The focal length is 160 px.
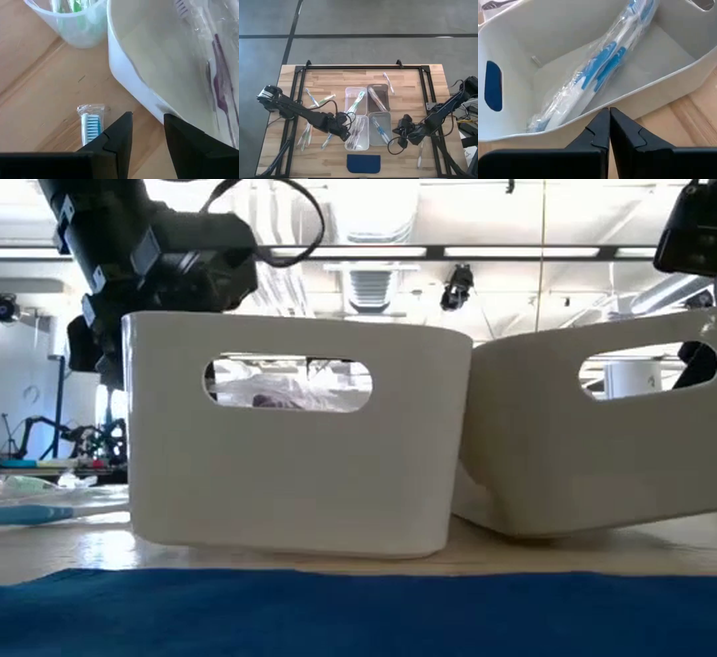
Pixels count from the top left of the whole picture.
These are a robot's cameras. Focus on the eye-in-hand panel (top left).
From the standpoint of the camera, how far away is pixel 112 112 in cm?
15.8

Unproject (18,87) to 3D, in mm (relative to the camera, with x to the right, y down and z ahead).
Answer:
(-90, -2, 153)

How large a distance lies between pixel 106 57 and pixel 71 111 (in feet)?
0.201

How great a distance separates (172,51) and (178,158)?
0.381ft

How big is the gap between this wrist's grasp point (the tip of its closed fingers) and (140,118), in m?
0.053

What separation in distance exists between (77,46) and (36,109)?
0.226 feet

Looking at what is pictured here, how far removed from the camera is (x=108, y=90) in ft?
0.522

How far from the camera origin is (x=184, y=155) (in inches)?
2.87

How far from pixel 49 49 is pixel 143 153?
0.134 metres

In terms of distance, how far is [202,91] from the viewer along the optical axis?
161 mm

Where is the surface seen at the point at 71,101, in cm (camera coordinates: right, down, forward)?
(-4.4, 1.1, 15.6)

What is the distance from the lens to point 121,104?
159mm

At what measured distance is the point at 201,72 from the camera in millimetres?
163

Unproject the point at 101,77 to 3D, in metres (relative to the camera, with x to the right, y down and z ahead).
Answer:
(-0.017, -0.011, 0.159)

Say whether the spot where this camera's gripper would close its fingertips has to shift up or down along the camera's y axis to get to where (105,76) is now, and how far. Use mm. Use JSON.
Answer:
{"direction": "up", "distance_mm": 32}

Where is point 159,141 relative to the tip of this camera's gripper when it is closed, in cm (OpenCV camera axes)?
(2.0, 3.2, 5.2)

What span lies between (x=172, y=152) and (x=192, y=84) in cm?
9.5

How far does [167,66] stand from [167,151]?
0.086 m

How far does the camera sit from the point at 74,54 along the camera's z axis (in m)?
0.158

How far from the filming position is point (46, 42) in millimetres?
157

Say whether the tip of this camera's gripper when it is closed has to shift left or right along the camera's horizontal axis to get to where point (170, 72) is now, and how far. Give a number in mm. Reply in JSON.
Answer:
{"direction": "right", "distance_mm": 32}

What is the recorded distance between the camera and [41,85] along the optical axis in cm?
15.4
